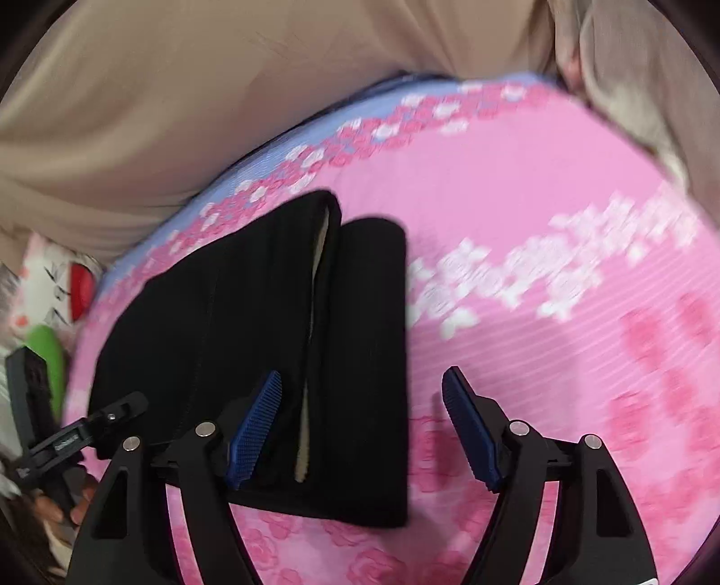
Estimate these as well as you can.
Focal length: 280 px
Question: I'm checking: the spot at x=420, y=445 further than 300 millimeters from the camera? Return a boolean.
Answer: false

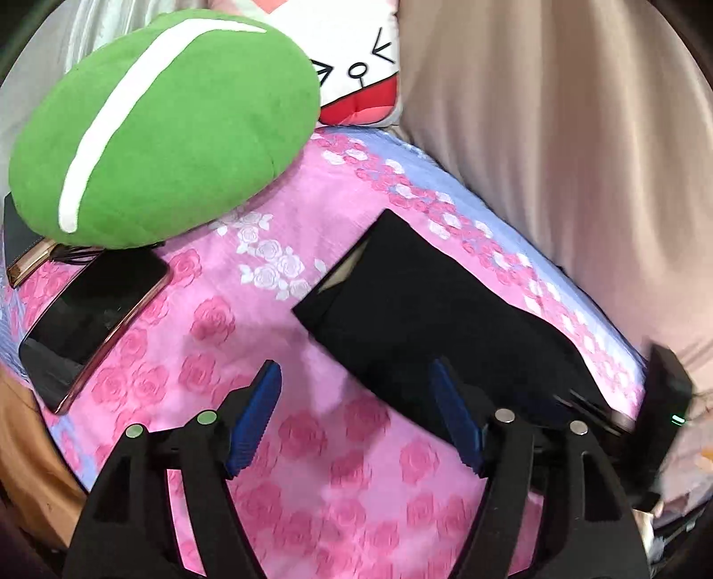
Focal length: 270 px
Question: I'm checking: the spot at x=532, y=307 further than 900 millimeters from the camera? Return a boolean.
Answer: false

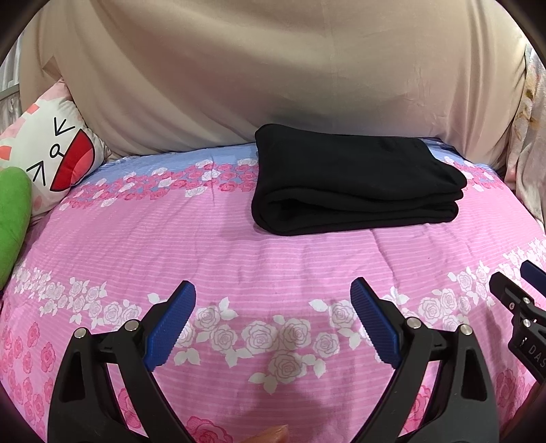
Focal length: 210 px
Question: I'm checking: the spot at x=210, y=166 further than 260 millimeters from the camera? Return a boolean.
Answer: true

